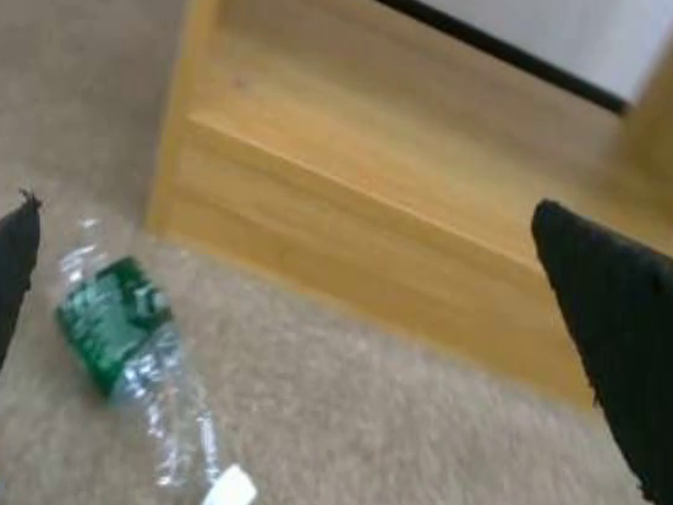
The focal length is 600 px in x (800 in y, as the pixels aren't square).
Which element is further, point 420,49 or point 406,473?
point 420,49

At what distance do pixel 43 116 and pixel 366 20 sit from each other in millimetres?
373

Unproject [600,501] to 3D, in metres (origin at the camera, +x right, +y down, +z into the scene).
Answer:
(0.194, 0.140, 0.486)

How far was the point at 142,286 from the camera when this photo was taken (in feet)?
1.198

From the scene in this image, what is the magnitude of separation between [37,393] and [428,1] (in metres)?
0.814

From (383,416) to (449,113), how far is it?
0.272m

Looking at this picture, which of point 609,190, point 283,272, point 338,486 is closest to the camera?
point 338,486

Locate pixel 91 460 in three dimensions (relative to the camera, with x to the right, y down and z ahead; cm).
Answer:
(-14.5, 9.2, 33.5)

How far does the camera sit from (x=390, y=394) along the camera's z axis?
469mm

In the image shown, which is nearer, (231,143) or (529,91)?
(231,143)

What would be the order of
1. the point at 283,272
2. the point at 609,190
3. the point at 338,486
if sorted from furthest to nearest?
the point at 609,190 > the point at 283,272 > the point at 338,486

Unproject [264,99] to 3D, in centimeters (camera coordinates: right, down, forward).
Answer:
(-6.0, -9.5, 48.4)

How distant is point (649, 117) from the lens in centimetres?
77.6

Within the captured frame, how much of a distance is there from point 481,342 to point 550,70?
2.074 ft

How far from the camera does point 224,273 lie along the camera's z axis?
1.569 feet

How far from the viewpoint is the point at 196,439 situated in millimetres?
341

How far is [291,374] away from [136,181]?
0.193 meters

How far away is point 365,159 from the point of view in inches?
19.30

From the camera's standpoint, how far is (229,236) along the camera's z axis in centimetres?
47.4

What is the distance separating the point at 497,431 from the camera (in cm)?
49.0

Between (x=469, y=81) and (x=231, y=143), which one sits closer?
(x=231, y=143)

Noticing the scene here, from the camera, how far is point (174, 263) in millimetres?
460

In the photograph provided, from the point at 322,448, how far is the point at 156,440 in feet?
0.372
